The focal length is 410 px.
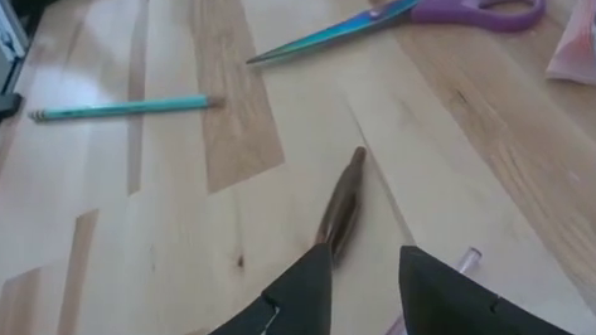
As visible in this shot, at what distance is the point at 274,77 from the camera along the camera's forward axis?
273 mm

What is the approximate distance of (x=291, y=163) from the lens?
0.722 ft

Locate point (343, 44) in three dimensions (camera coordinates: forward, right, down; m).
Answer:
(0.269, 0.030, -0.080)

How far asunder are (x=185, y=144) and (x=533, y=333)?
0.233 m

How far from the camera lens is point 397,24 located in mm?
263

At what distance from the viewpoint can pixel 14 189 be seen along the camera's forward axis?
299mm

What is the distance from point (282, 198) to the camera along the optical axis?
20.7 centimetres

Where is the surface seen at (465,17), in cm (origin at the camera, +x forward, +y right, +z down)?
(23.7, 9.8, -8.8)

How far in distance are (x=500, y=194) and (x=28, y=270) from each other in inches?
10.08

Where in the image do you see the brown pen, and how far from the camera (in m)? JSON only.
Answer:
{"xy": [339, 200], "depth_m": 0.188}

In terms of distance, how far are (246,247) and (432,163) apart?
9.7 cm

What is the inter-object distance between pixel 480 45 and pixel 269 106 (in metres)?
0.127

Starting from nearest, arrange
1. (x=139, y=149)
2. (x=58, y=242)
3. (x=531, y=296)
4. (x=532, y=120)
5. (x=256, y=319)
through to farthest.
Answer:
(x=256, y=319) → (x=531, y=296) → (x=532, y=120) → (x=58, y=242) → (x=139, y=149)

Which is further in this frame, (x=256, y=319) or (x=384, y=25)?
(x=384, y=25)

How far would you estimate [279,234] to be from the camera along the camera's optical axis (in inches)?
7.64

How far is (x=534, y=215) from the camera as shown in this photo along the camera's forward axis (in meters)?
0.155

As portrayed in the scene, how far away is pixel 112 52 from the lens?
0.382 metres

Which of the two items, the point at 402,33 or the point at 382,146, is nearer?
the point at 382,146
